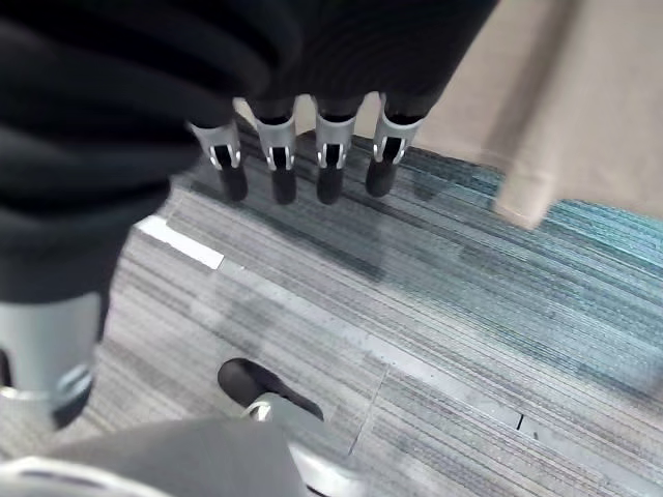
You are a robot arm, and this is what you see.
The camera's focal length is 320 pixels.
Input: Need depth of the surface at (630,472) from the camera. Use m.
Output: 0.428 m or so.
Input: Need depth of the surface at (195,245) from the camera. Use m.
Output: 0.587 m or so.
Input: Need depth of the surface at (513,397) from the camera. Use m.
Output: 0.466 m or so.
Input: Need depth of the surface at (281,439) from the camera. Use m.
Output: 0.220 m or so.
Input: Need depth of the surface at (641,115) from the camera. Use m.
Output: 0.191 m or so.
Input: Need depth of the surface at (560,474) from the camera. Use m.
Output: 0.437 m or so.
